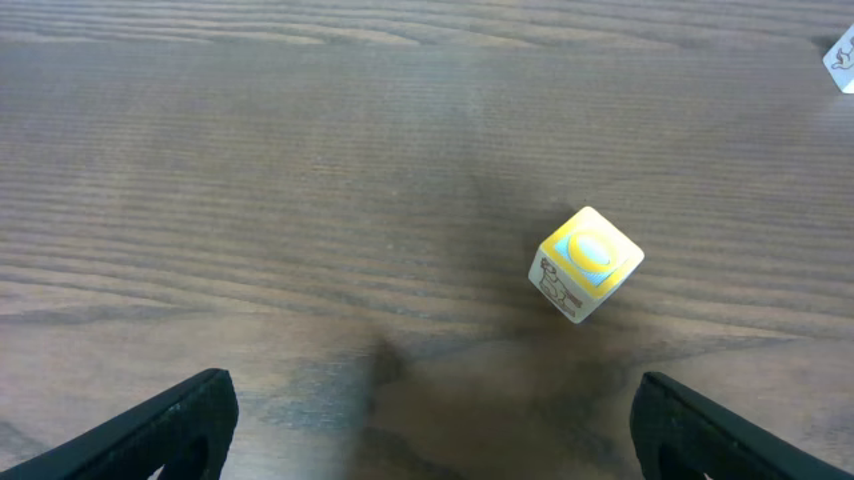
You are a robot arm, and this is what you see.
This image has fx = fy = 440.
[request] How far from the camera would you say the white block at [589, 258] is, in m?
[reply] about 0.164m
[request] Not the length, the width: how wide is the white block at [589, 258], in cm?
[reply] about 4.0cm
